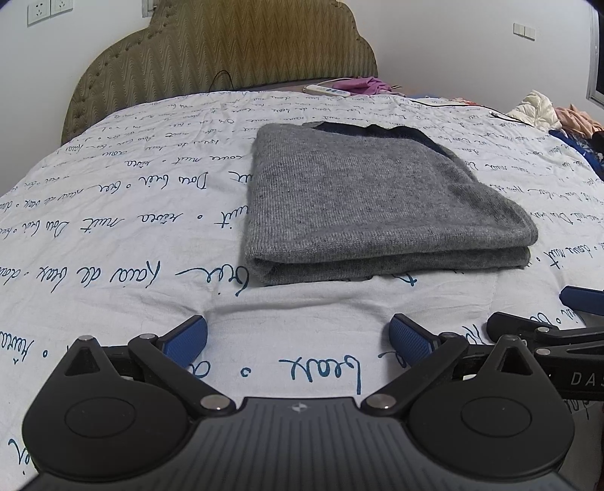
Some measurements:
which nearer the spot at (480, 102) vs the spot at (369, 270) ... spot at (369, 270)
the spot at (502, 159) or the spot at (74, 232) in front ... spot at (74, 232)
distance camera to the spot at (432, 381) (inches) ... 2.6
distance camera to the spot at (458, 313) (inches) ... 5.5
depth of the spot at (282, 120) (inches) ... 17.5
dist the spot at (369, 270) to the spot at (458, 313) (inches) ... 2.3
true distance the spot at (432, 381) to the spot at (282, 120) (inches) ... 18.3
